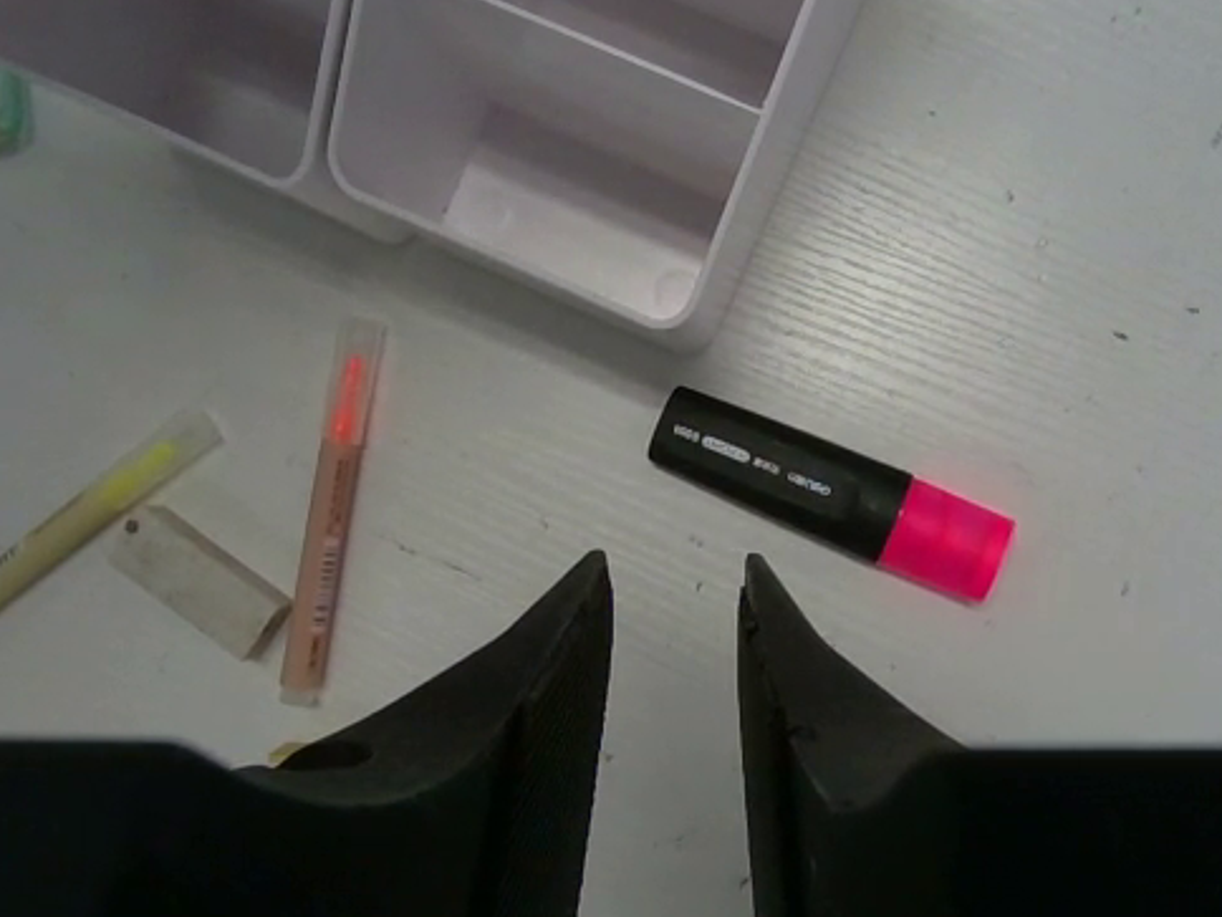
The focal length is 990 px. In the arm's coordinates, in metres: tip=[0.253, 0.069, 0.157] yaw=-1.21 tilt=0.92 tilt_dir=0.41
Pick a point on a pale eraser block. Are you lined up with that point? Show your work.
Pale eraser block: pixel (162, 551)
Going straight down, the gripper lands at: (729, 536)
Gap right in the image ≈ -0.171 m
Gap up in the image ≈ -0.006 m
Image right, in the arm's axes = (cos(yaw), sin(yaw)) = (cos(-1.21), sin(-1.21)) = (0.353, -0.936)
Image up, in the arm's axes = (-sin(yaw), cos(yaw)) = (0.936, 0.353)
Move = gap right × image right + gap up × image up = -0.171 × (0.353, -0.936) + (-0.006) × (0.936, 0.353) = (-0.066, 0.158) m
Target = tip + move = (0.253, 0.069) + (-0.066, 0.158) = (0.187, 0.227) m
Length of the move = √((-0.066)² + 0.158²) = 0.171 m
Lined up (within 0.02 m)? 0.171 ≥ 0.02, so no
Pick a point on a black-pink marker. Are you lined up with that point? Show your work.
Black-pink marker: pixel (824, 488)
Going straight down, the gripper lands at: (729, 536)
Gap right in the image ≈ 0.028 m
Gap up in the image ≈ 0.014 m
Image right, in the arm's axes = (cos(yaw), sin(yaw)) = (cos(-1.21), sin(-1.21)) = (0.353, -0.936)
Image up, in the arm's axes = (-sin(yaw), cos(yaw)) = (0.936, 0.353)
Move = gap right × image right + gap up × image up = 0.028 × (0.353, -0.936) + 0.014 × (0.936, 0.353) = (0.023, -0.021) m
Target = tip + move = (0.253, 0.069) + (0.023, -0.021) = (0.276, 0.048) m
Length of the move = √(0.023² + (-0.021)²) = 0.031 m
Lined up (within 0.02 m)? 0.031 ≥ 0.02, so no
